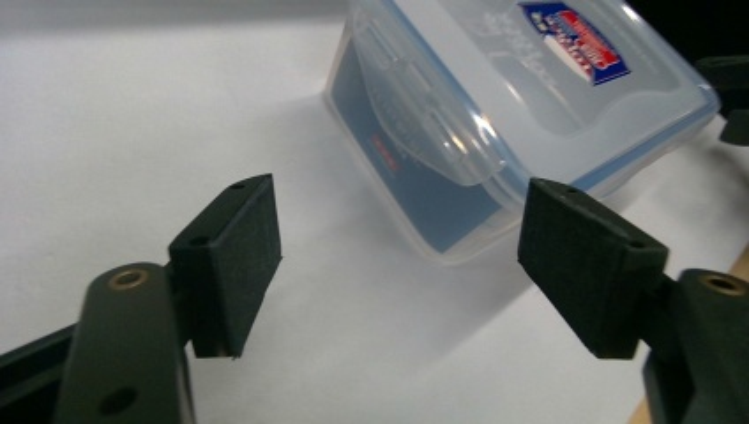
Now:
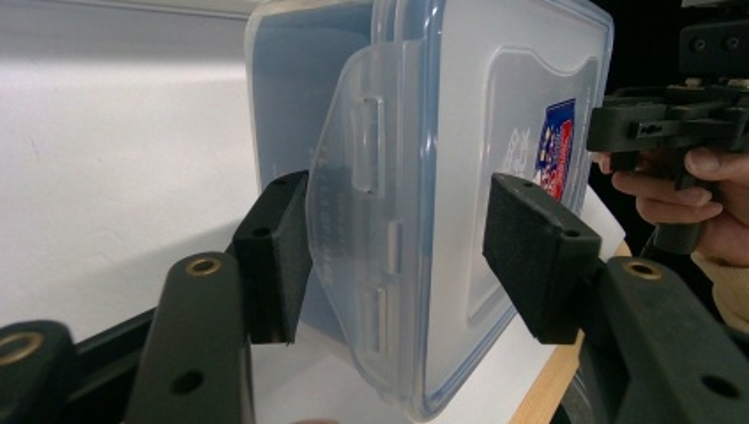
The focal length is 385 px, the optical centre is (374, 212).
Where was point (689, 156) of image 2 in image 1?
out of view
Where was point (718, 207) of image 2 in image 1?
out of view
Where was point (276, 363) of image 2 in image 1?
[443, 281]
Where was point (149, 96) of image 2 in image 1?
[305, 48]
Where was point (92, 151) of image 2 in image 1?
[272, 96]
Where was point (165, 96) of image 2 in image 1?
[317, 48]
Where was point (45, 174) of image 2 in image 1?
[242, 115]
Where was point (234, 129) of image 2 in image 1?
hidden
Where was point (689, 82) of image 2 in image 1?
out of view
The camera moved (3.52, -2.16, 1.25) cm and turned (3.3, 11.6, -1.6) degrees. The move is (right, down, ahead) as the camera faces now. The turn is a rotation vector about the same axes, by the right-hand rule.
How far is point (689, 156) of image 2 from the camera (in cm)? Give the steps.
In image 1: out of view, so can't triangulate
Estimated depth ~ 21.9 cm
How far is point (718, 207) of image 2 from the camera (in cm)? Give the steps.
In image 1: out of view, so can't triangulate
Estimated depth ~ 25.4 cm
